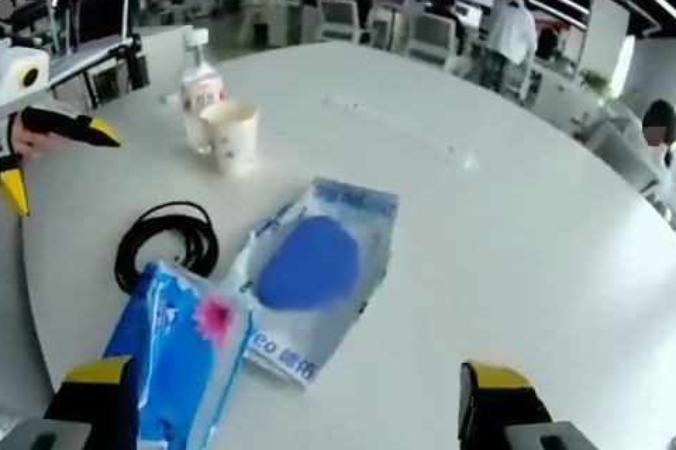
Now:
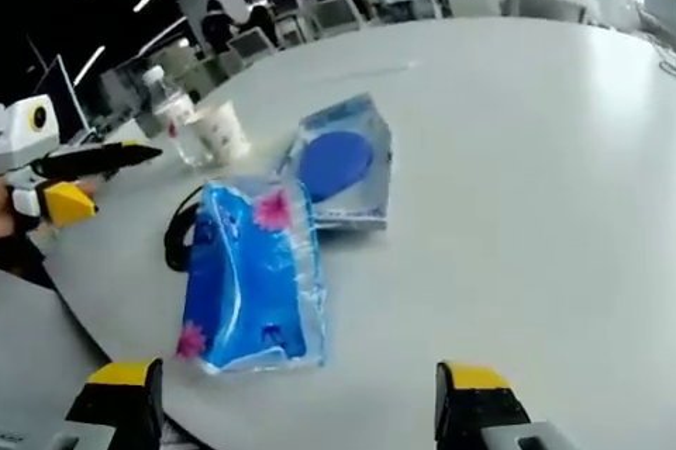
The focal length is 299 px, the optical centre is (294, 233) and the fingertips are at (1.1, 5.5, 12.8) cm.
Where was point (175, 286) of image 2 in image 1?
[112, 311]
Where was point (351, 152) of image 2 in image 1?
[336, 266]
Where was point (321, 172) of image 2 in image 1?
[295, 270]
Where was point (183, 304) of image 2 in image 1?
[109, 340]
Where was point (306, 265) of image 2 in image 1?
[217, 388]
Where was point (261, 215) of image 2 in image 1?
[202, 315]
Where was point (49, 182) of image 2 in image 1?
[11, 160]
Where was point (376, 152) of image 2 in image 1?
[357, 288]
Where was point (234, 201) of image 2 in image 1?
[181, 293]
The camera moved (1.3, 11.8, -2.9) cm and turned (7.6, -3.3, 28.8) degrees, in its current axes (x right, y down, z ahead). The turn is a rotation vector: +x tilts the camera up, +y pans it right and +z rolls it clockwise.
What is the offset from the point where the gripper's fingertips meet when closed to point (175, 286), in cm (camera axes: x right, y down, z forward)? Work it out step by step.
In image 1: (112, 311)
Lens distortion: too large to triangulate
Depth by eye: about 26.7 cm
Right of the camera: about -11.4 cm
Down from the camera: about 5.1 cm
From the fingertips = (right, down, depth) - fingertips = (-11.4, 5.1, 26.7) - (1.1, 5.5, 12.8) = (-12.5, -0.4, 13.9) cm
Would closing now pinch that exact spot? no
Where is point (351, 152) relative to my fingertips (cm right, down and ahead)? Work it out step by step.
In image 1: (336, 266)
Lens distortion: small
Without the rotation = (336, 266) rotated by (-7.6, 3.3, -28.8) degrees = (375, 276)
Parallax in y = 276 - 152 = 124 px
Pixels from centre = 276 - 233 = 43 px
Depth = (focal length * move down - pixels from centre * move ahead) / parallax = (299 * 11.8 - 43 * (-2.9)) / 124 = (3528.2 - (-124.7)) / 124 = 3652.9 / 124 = 29.5 cm
Right of the camera: about 5.9 cm
Down from the camera: about -8.3 cm
From the fingertips = (right, down, depth) - fingertips = (5.9, -8.3, 29.5) - (1.1, 5.5, 12.8) = (4.8, -13.8, 16.7) cm
Would closing now pinch that exact spot? no
